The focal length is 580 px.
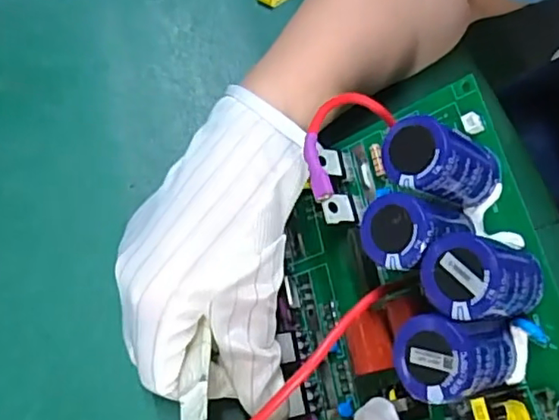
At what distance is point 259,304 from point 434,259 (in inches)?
3.44

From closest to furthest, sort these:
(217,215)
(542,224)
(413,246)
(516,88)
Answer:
(413,246)
(217,215)
(542,224)
(516,88)

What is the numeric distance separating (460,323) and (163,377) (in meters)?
0.131

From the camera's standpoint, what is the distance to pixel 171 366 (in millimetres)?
262

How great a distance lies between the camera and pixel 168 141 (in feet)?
1.164

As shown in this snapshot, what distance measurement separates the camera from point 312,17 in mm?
301

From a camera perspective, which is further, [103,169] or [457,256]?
[103,169]

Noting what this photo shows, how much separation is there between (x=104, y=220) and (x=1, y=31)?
0.498 feet

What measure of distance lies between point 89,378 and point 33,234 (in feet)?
0.283

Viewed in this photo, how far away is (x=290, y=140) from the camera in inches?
10.08

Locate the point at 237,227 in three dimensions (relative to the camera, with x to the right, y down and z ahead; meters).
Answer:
(-0.018, 0.007, 0.254)

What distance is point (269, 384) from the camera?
0.282m

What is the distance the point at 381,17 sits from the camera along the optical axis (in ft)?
0.972

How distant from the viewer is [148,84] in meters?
0.368

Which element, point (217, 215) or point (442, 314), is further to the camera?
point (217, 215)

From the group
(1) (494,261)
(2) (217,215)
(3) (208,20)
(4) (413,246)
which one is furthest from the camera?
(3) (208,20)

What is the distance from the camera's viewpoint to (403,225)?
0.224m

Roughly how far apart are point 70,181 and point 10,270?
58 mm

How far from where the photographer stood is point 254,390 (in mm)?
279

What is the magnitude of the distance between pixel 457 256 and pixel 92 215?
21.5cm

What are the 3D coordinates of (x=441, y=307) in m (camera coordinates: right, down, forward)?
(0.058, 0.034, 0.212)

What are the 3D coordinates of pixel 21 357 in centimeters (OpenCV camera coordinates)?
(-13.2, 7.4, 31.5)

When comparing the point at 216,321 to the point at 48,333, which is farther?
the point at 48,333
